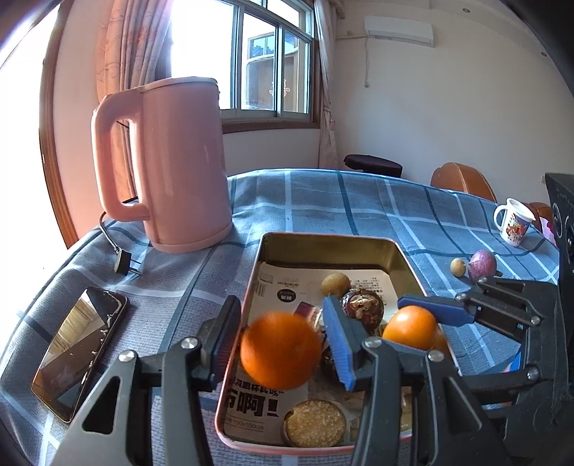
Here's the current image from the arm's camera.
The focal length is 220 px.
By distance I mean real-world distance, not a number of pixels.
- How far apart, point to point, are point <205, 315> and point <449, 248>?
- It comes to 0.383 metres.
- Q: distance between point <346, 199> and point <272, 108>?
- About 1.618 metres.
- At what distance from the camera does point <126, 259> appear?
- Roughly 0.213 metres from the viewpoint.
